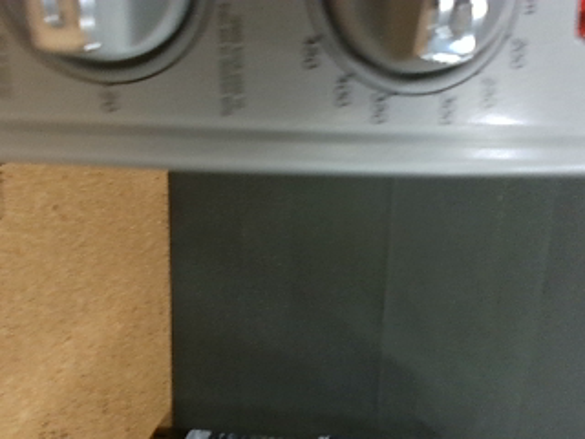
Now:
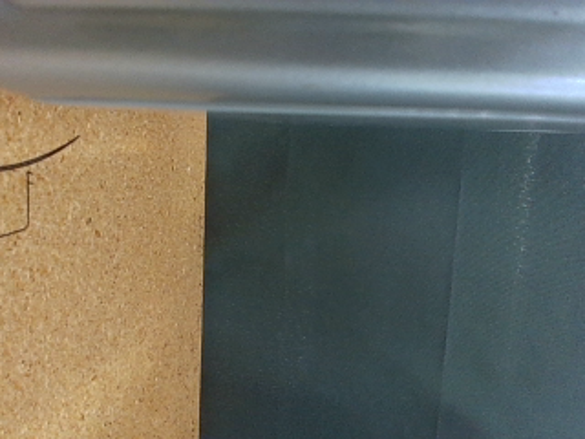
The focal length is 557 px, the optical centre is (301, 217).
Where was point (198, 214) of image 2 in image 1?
[161, 192]
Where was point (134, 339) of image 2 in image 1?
[103, 305]
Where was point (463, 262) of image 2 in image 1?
[399, 232]
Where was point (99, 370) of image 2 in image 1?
[73, 331]
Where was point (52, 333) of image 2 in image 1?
[28, 303]
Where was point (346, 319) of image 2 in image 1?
[298, 283]
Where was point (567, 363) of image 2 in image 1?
[490, 319]
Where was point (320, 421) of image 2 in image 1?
[278, 373]
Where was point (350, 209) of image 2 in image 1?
[299, 186]
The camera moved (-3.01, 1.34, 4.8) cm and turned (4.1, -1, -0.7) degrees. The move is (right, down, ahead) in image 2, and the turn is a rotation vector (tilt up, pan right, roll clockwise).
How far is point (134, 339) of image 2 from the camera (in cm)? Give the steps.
Match in image 1: (103, 305)
Lens distortion: small
With the camera's turn undone = (103, 305) rotated by (-4.1, 1, 0.7) degrees = (110, 343)
Disparity in x = 110 - 134 = -24 px
Pixels from centre = 110 - 301 = -191 px
Depth = (focal length × move right - pixels from centre × move ahead) / disparity = (557 × (-3.01) - (-191) × 4.8) / (-24) = (-1676.57 - (-916.8)) / (-24) = -759.77 / (-24) = 31.7 cm
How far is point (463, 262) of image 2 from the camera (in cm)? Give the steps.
Match in image 1: (399, 232)
Lens distortion: small
With the camera's turn undone = (399, 232) rotated by (-4.1, 1, 0.7) degrees = (409, 273)
Disparity in x = 409 - 463 = -54 px
Pixels from centre = 409 - 301 = 108 px
Depth = (focal length × move right - pixels from centre × move ahead) / disparity = (557 × (-3.01) - 108 × 4.8) / (-54) = (-1676.57 - 518.4) / (-54) = -2194.97 / (-54) = 40.6 cm
